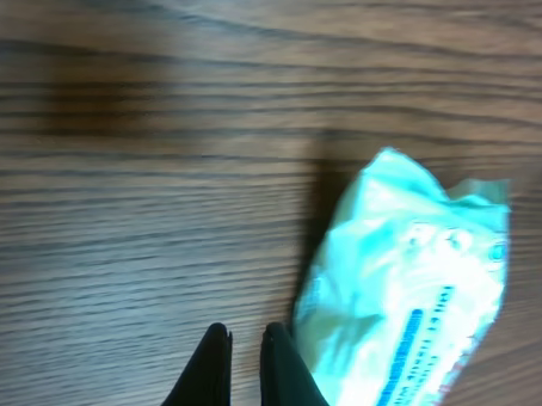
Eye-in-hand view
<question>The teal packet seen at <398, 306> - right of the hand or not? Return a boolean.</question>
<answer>true</answer>
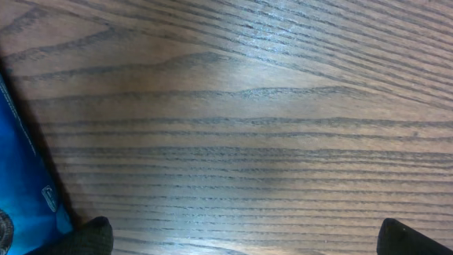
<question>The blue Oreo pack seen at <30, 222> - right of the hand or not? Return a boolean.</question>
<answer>false</answer>
